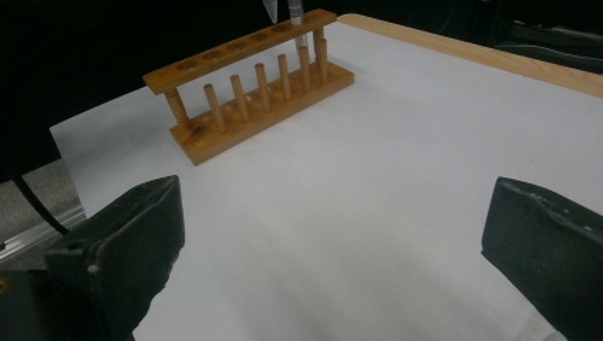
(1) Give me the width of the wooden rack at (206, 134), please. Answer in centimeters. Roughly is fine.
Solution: Close to 10 centimeters.
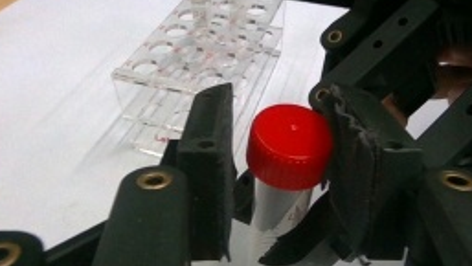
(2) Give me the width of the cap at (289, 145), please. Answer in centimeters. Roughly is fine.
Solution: Close to 2 centimeters.
